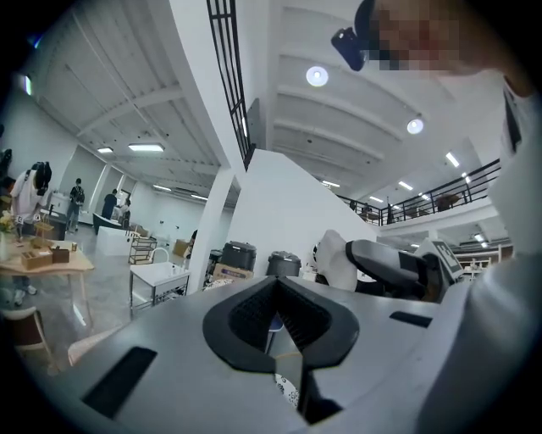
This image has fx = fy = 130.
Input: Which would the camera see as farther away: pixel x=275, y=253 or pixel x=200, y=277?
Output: pixel x=275, y=253
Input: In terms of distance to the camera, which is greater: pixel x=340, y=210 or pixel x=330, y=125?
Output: pixel x=330, y=125
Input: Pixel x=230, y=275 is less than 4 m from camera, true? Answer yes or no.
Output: Yes.
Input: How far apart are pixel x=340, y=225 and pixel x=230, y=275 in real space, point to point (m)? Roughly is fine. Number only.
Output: 2.7
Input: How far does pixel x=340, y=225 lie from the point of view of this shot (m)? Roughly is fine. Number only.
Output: 3.0
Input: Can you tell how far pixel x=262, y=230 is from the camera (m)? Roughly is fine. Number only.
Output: 2.8
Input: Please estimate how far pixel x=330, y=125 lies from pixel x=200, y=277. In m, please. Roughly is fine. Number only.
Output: 6.3
